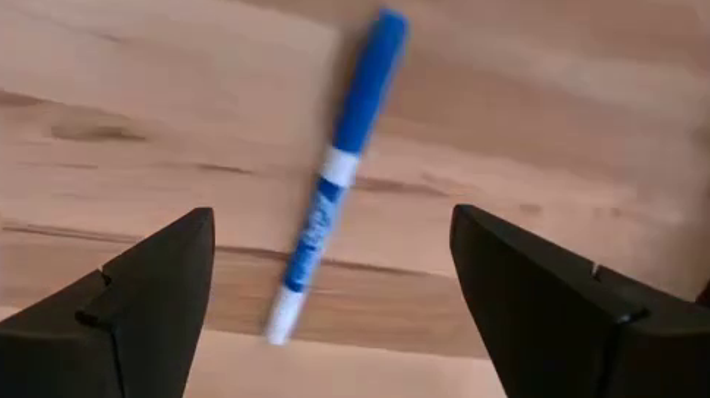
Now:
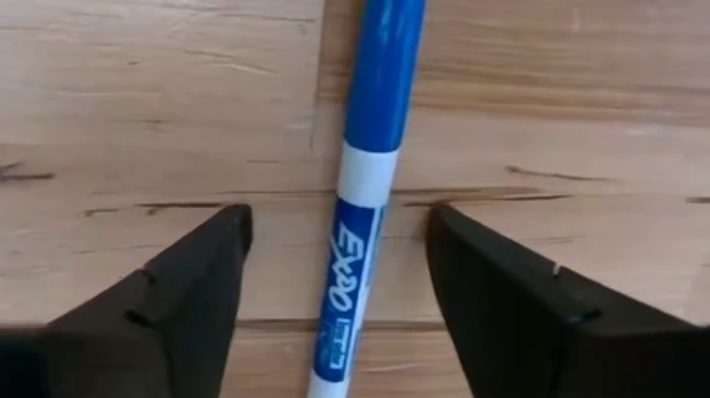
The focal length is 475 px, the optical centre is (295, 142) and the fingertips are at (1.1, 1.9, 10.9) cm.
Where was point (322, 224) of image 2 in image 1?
[303, 188]
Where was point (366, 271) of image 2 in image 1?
[332, 224]
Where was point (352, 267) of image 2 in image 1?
[323, 220]
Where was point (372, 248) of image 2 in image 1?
[337, 210]
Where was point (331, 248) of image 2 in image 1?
[306, 202]
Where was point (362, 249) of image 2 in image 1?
[331, 210]
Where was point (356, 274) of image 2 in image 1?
[325, 225]
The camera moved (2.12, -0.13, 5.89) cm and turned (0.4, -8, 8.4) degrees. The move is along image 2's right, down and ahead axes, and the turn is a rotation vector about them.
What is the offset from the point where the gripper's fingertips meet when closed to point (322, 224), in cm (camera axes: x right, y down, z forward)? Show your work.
In image 1: (303, 188)
Lens distortion: small
Without the rotation = (303, 188) rotated by (-0.4, 8, -8.4) degrees = (377, 185)
Parallax in x = 377 − 322 = 55 px
Pixels from centre = 377 − 295 = 82 px
Depth = (focal length × move right − pixels from centre × move ahead) ÷ parallax = (475 × 2.12 − 82 × 5.89) ÷ 55 = (1007 − 482.98) ÷ 55 = 524.02 ÷ 55 = 9.5 cm
Right of the camera = (x − centre x) × depth ÷ focal length = (322 − 295) × 9.5 ÷ 475 = 0.5 cm
Down from the camera = (y − centre y) × depth ÷ focal length = (224 − 142) × 9.5 ÷ 475 = 1.6 cm
From the fingertips = (right, down, depth) − fingertips = (0.5, 1.6, 9.5) − (1.1, 1.9, 10.9) = (-0.6, -0.3, -1.4) cm
Between the fingers? yes
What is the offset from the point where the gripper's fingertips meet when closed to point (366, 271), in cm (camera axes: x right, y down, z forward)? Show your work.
In image 1: (332, 224)
Lens distortion: small
Without the rotation = (332, 224) rotated by (-0.4, 8, -8.4) degrees = (412, 218)
Parallax in y = 218 − 271 = -53 px
Pixels from centre = 218 − 142 = 76 px
Depth = (focal length × move down − pixels from centre × move ahead) ÷ parallax = (475 × (-0.13) − 76 × 5.89) ÷ (-53) = (-61.75 − 447.64) ÷ (-53) = -509.39 ÷ (-53) = 9.6 cm
Right of the camera = (x − centre x) × depth ÷ focal length = (366 − 295) × 9.6 ÷ 475 = 1.4 cm
Down from the camera = (y − centre y) × depth ÷ focal length = (271 − 142) × 9.6 ÷ 475 = 2.6 cm
From the fingertips = (right, down, depth) − fingertips = (1.4, 2.6, 9.6) − (1.1, 1.9, 10.9) = (0.3, 0.7, -1.3) cm
Between the fingers? yes
